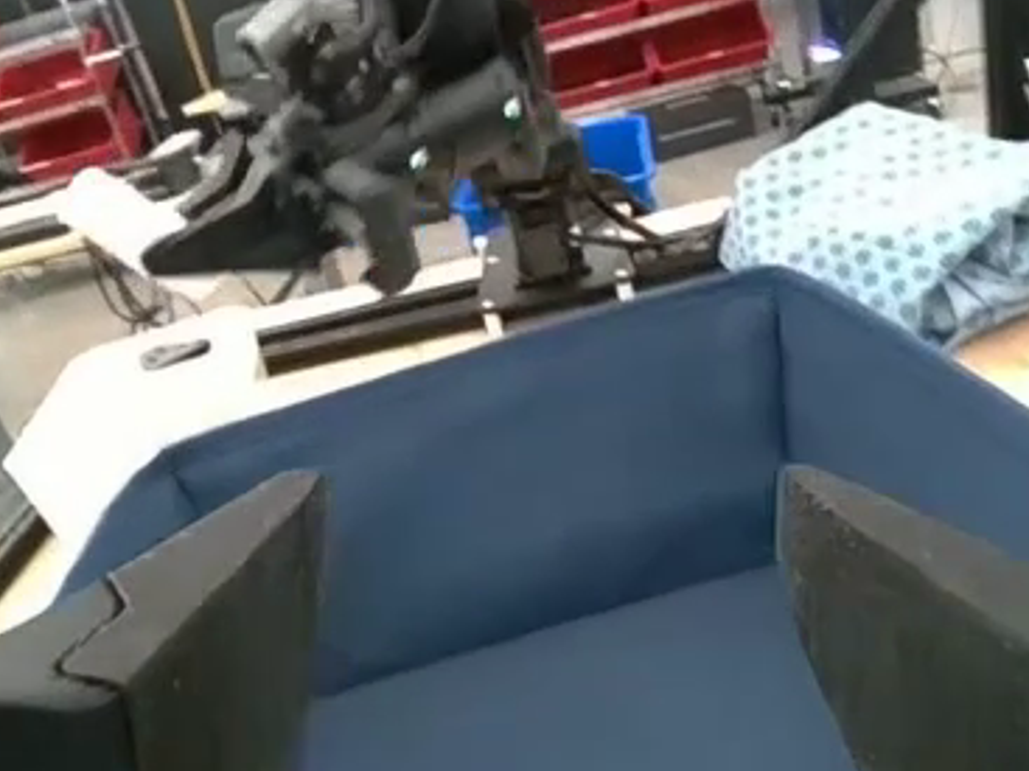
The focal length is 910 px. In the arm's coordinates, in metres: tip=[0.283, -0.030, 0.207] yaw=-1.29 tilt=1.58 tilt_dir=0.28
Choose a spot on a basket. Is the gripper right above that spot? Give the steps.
Basket: at (699, 576)
Going straight down, the gripper lands: below the picture
Gap right in the picture: about 0.037 m
Gap up in the picture: about 0.245 m
Picture right, in the arm's axes = (cos(yaw), sin(yaw)) = (cos(-1.29), sin(-1.29)) = (0.277, -0.961)
Picture up, in the arm's axes = (-sin(yaw), cos(yaw)) = (0.961, 0.277)
Move = gap right * picture right + gap up * picture up = 0.037 * (0.277, -0.961) + 0.245 * (0.961, 0.277) = (0.246, 0.032) m
Goal = tip + move = (0.283, -0.030) + (0.246, 0.032) = (0.529, 0.002) m
Length of the move = sqrt(0.246^2 + 0.032^2) = 0.248 m
Lined up (within 0.02 m)? 0.248 >= 0.02, so no
